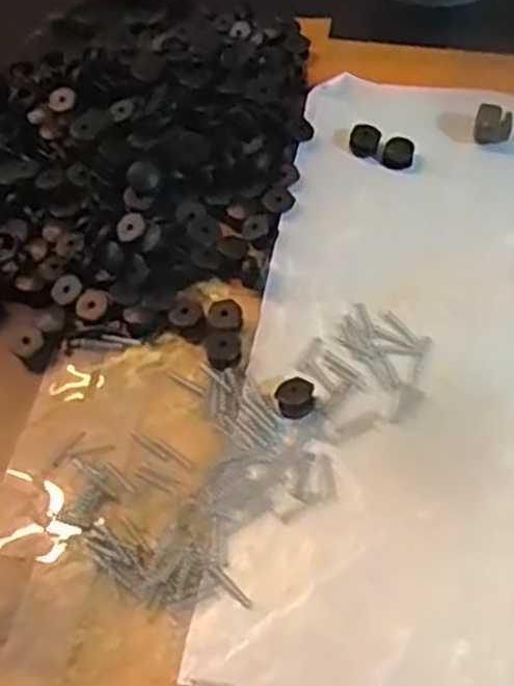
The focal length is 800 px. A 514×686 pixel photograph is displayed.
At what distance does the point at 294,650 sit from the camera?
253 mm

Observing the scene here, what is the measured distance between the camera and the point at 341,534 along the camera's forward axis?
26.9 cm

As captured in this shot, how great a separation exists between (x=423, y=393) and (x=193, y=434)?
85mm

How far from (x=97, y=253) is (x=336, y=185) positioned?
4.23 inches

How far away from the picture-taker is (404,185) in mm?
347

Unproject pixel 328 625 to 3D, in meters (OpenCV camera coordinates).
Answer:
(0.022, 0.087, 0.256)

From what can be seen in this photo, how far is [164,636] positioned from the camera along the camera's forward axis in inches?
10.17

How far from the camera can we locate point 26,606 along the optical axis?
0.877 ft

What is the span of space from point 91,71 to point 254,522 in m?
0.220

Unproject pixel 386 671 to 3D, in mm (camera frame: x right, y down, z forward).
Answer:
(39, 97, 247)

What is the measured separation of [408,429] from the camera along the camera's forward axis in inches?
11.28

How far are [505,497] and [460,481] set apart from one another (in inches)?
0.60

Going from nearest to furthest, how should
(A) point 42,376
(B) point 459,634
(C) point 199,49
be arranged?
(B) point 459,634 → (A) point 42,376 → (C) point 199,49

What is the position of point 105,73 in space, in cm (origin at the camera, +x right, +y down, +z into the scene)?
(-7.1, -12.6, 36.6)

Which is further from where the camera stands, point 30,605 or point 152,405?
point 152,405

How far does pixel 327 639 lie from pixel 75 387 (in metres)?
0.131

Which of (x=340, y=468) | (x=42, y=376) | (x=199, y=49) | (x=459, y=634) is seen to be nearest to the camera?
(x=459, y=634)

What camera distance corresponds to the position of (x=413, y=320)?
308 millimetres

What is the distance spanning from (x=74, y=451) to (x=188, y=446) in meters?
0.041

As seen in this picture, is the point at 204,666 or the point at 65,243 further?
the point at 65,243

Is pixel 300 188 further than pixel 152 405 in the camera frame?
Yes

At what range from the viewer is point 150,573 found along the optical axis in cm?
26.8

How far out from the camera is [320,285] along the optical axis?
0.319 metres
